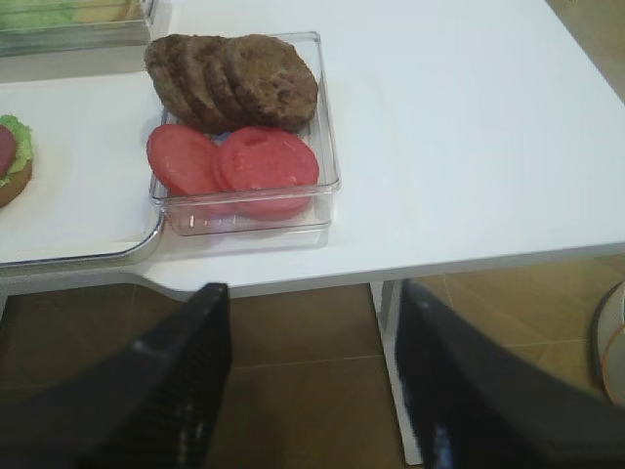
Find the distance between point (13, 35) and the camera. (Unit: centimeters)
about 46.7 cm

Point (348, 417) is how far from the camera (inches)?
about 42.7 in

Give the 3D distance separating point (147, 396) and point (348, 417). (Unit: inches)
about 43.6 in

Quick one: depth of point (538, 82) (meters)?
about 0.465 m

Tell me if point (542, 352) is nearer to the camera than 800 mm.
no

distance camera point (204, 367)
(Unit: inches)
about 3.9 in

